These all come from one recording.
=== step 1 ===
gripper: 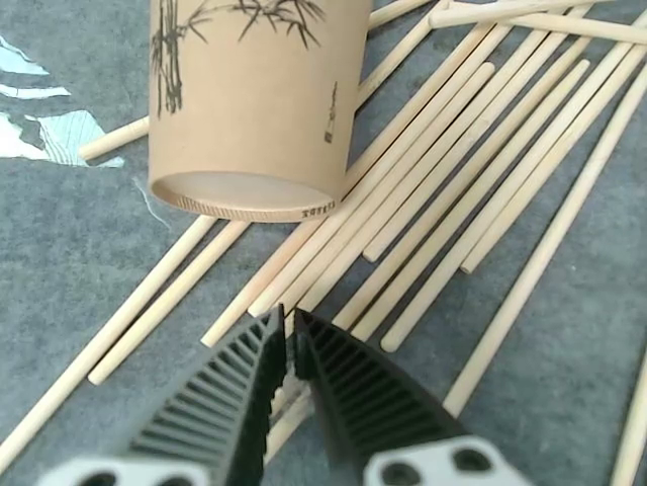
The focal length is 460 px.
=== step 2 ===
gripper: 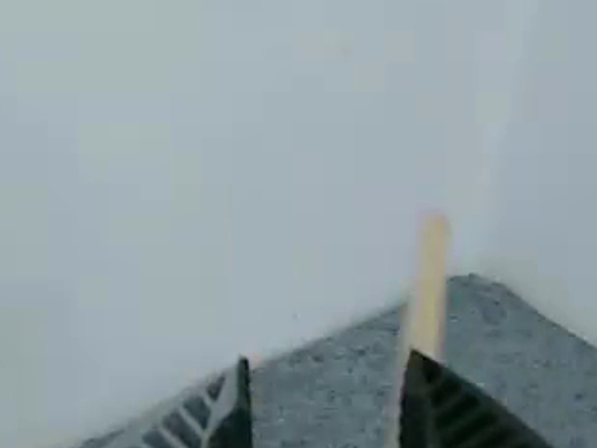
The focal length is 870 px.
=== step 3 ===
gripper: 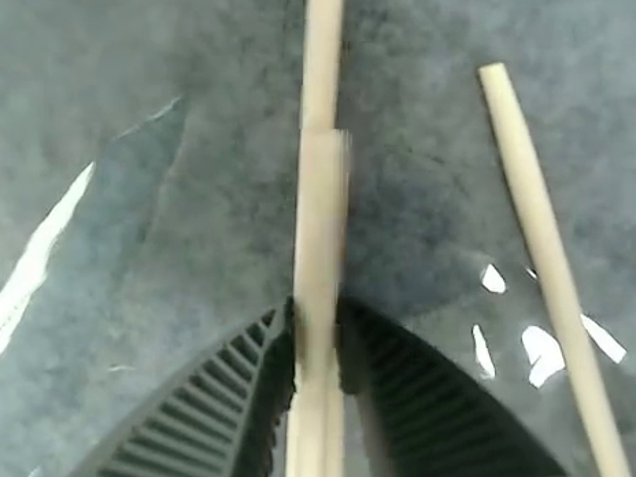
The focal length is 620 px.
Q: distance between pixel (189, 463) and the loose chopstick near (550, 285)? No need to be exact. 8 centimetres
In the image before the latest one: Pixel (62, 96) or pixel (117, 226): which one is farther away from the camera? pixel (117, 226)
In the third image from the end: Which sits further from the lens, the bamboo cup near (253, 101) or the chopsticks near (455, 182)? the chopsticks
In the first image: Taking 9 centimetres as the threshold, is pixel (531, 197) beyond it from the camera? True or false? true
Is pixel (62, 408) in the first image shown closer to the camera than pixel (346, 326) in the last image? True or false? false
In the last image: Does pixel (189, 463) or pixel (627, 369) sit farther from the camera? pixel (627, 369)
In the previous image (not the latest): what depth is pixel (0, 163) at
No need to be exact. 41 centimetres
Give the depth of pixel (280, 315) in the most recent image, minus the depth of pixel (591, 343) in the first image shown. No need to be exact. -3 centimetres
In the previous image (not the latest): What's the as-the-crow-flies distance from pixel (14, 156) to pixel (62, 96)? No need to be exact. 4 centimetres
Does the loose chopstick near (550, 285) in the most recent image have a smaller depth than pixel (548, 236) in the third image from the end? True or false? true
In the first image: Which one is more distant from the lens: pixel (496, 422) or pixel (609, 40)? pixel (609, 40)
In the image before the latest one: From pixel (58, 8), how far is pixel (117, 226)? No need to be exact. 13 centimetres
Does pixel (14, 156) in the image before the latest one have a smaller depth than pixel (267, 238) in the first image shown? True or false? false
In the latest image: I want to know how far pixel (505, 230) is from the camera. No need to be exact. 13 centimetres
